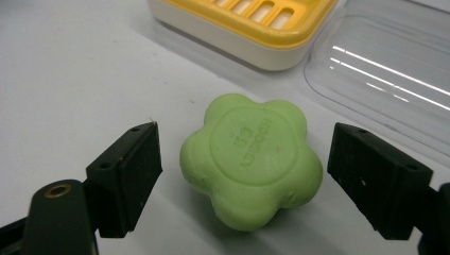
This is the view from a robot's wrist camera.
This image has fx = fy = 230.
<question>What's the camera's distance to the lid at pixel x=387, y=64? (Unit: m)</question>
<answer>0.166 m.</answer>
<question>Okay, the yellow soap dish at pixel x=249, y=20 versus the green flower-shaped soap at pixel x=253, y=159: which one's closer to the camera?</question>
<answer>The green flower-shaped soap.</answer>
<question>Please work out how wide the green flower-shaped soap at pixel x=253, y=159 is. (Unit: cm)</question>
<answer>6.0 cm.</answer>
